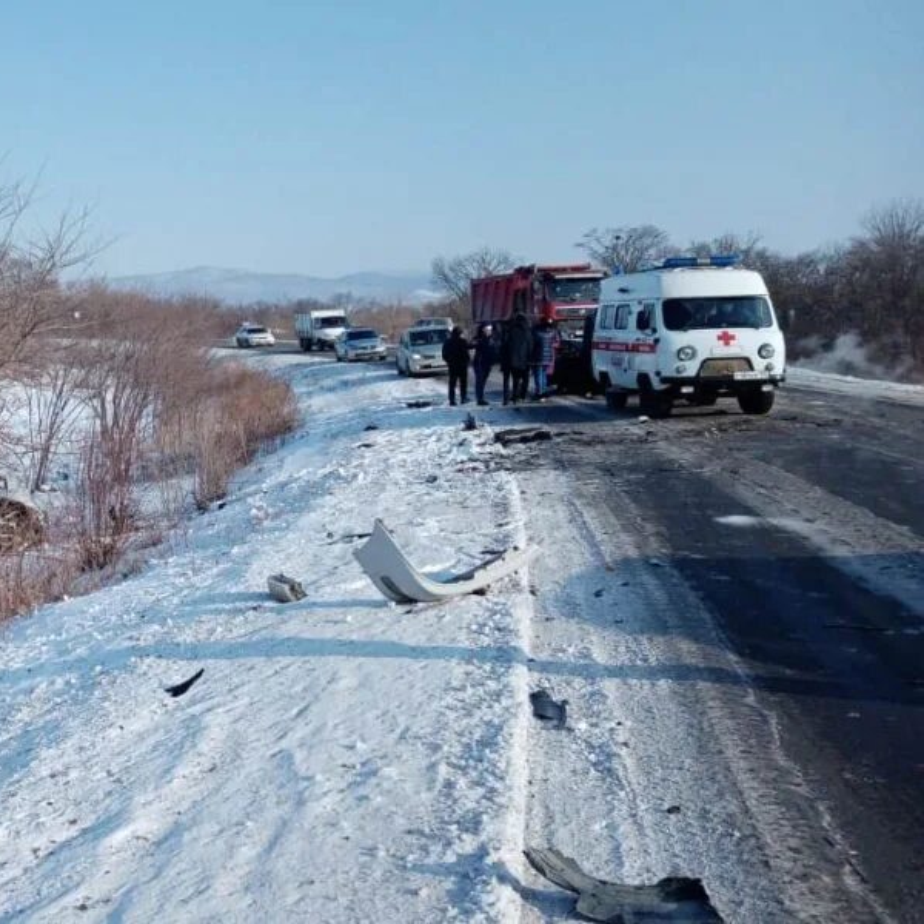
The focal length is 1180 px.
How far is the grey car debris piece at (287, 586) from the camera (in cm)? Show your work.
Opposite edges: (267, 592), (306, 592)
True size ≈ 29.5 cm
Size in the image = 306 - 267 = 39 px
Depth = focal length * true size / size in the image = 1180 * 29.5 / 39 = 892.6 cm
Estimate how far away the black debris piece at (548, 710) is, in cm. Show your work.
Opposite edges: (529, 698), (567, 718)
True size ≈ 23.0 cm
Size in the image = sqrt((567 - 529)^2 + (718 - 698)^2) = 43 px
Depth = focal length * true size / size in the image = 1180 * 23.0 / 43 = 631.2 cm
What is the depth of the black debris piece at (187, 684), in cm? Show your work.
Opposite edges: (164, 691), (205, 669)
True size ≈ 28.5 cm
Size in the image = sqrt((205 - 164)^2 + (691 - 669)^2) = 47 px
Depth = focal length * true size / size in the image = 1180 * 28.5 / 47 = 715.5 cm
